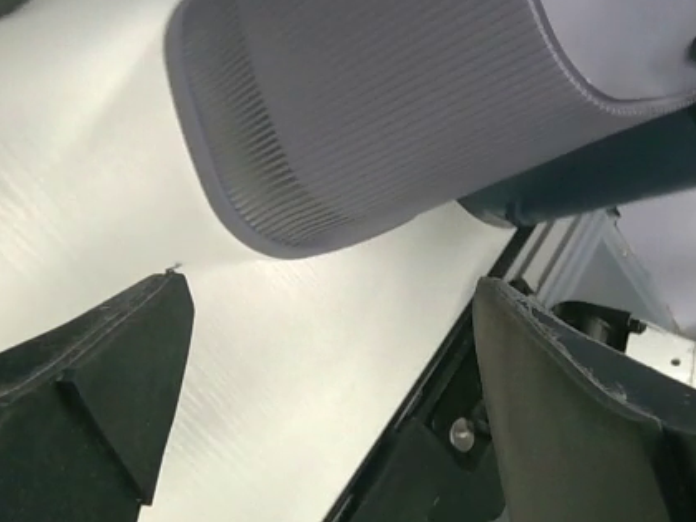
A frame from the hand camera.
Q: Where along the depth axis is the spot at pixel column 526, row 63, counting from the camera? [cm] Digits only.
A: 28.5
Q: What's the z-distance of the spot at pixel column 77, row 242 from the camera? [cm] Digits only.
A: 43.1
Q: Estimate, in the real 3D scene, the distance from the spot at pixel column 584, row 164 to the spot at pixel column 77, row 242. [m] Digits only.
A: 0.402
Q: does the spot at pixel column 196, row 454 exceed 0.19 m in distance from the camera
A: yes
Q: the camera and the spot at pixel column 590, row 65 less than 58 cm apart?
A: yes
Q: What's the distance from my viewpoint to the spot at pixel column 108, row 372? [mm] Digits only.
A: 102
